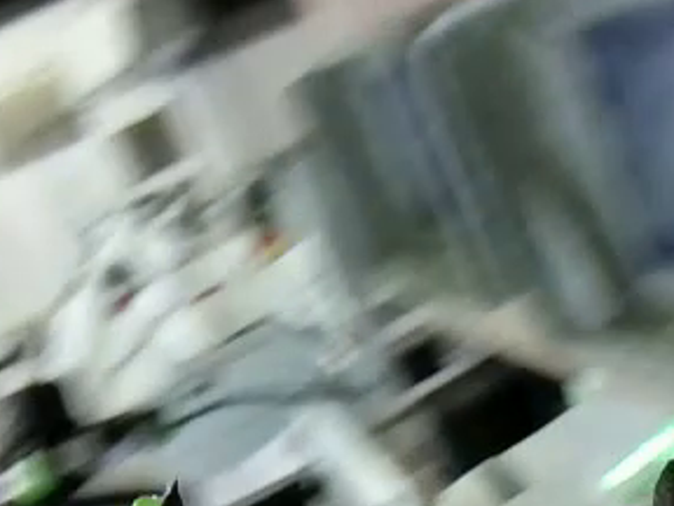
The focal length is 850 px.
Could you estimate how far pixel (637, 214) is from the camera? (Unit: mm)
509mm

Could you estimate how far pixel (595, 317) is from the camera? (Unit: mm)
528mm

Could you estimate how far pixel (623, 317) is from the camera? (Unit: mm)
520mm

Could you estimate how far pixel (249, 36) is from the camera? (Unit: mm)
2814mm

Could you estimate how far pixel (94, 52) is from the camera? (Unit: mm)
3526mm

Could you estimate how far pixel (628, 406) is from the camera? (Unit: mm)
882mm

